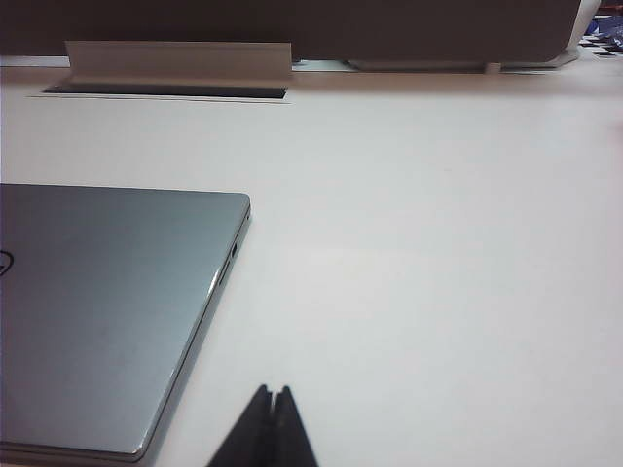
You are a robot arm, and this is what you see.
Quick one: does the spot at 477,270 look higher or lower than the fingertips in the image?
Higher

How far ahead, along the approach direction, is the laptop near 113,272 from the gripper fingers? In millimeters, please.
174 millimeters

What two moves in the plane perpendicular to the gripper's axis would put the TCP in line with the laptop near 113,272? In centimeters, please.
Left: 13.1 centimeters, down: 9.7 centimeters

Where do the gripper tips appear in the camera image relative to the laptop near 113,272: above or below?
Below

